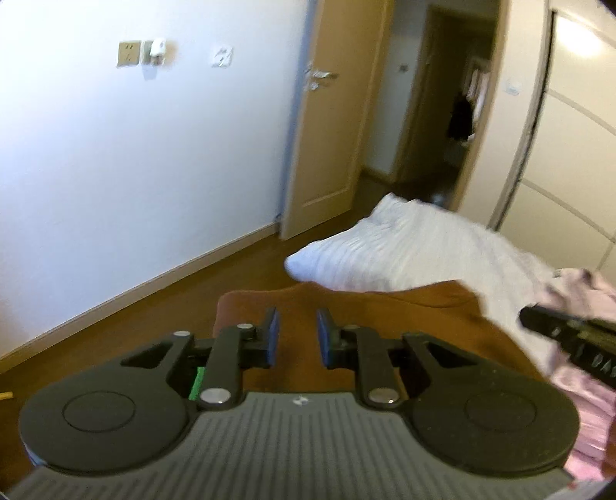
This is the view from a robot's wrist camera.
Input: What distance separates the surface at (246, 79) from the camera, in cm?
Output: 115.1 cm
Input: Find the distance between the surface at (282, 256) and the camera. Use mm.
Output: 1691 mm
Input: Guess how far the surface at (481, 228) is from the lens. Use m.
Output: 0.904 m
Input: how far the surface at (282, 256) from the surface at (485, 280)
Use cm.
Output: 123.3 cm
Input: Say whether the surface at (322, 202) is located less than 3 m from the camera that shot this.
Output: yes
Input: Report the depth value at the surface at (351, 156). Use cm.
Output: 200.8 cm
